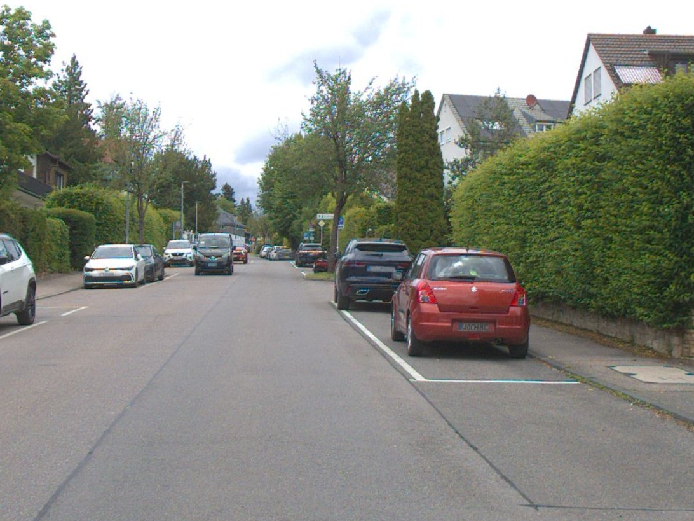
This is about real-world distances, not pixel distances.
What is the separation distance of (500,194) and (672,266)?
852cm

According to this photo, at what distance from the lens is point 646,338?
15742 mm

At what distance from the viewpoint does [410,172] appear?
42555 millimetres

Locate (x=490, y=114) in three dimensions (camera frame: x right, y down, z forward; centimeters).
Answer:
(618, -600, 4442)

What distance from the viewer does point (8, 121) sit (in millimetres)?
33453

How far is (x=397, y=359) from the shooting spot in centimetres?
1395

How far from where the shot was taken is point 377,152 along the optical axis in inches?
1798

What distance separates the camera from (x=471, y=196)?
25526 millimetres

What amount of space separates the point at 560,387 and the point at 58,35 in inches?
1137

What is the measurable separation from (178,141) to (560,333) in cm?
3163

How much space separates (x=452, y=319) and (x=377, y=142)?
34.6 m

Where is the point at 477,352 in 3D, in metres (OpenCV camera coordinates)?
(1.90, 1.29, 15.13)

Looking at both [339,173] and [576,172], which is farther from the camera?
[339,173]

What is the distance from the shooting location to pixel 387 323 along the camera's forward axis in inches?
798

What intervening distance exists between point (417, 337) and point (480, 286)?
3.61 feet

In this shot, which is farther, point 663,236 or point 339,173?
point 339,173

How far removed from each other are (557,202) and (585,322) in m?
2.16

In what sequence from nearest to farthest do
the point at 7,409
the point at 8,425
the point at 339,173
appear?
the point at 8,425
the point at 7,409
the point at 339,173

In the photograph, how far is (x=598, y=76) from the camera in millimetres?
52967

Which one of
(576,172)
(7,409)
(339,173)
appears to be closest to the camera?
(7,409)

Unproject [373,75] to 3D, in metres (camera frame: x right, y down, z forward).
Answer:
(1.24, -8.25, 47.95)

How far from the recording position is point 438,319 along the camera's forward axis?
14120 mm

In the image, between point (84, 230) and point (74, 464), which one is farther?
point (84, 230)
